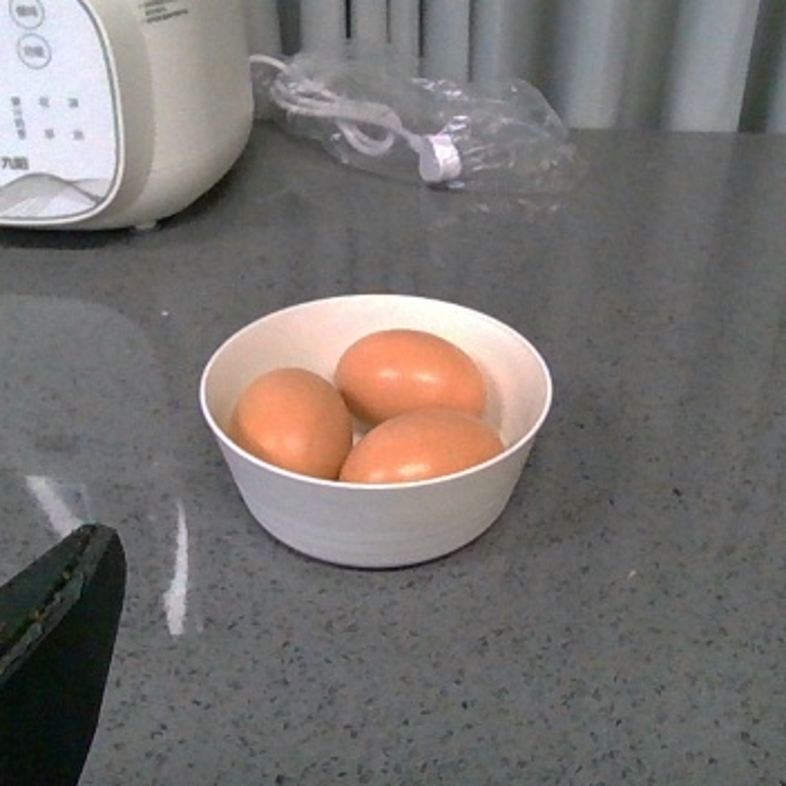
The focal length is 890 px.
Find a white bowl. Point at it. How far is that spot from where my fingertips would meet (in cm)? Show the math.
Where the fingertips would meet: pixel (465, 550), depth ≈ 10.0 cm
White bowl: pixel (340, 523), depth ≈ 26.5 cm
Forward = object depth - fingertip depth = 26.5 - 10.0 = 16.5 cm
Right of the fingertips ≈ -2.4 cm
Down from the fingertips ≈ 2.9 cm
Distance = sqrt(forward^2 + right^2 + down^2) = sqrt(16.5^2 + (-2.4)^2 + 2.9^2) = 16.9 cm
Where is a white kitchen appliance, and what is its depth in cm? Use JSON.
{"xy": [39, 16], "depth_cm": 42.1}
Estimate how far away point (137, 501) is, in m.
0.315
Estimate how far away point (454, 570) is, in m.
0.287
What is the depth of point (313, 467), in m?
0.282
